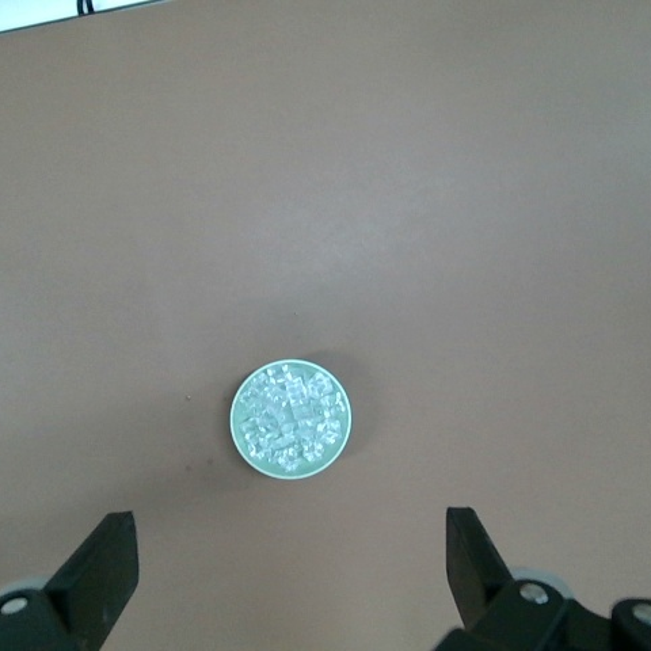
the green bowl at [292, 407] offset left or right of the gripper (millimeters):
left: 25
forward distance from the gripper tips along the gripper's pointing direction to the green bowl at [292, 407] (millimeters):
428
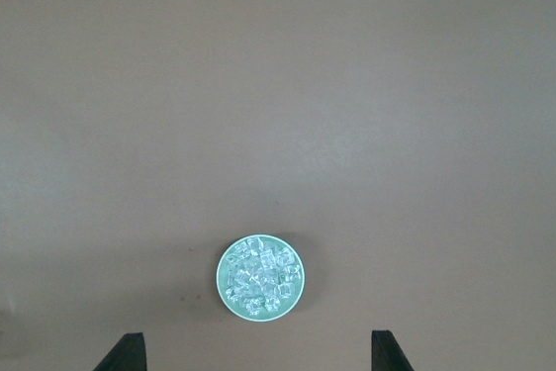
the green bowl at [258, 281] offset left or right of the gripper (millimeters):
left: 25
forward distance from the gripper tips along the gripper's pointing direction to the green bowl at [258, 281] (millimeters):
425
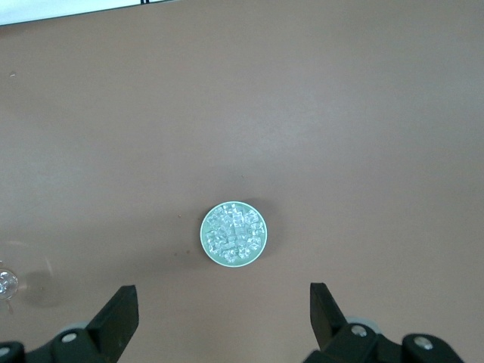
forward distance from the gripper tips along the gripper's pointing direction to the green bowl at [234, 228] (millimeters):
432
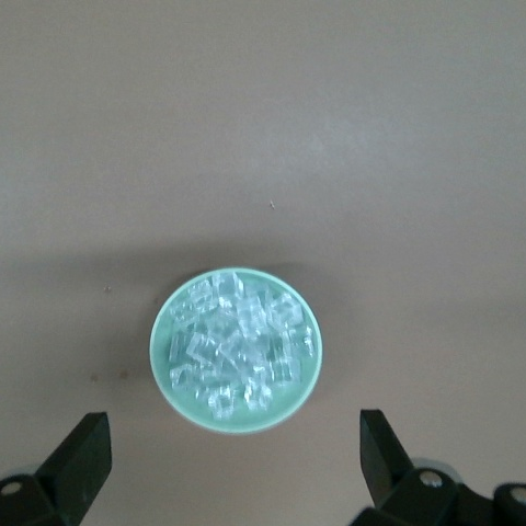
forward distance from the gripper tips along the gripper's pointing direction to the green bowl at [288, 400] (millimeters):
173
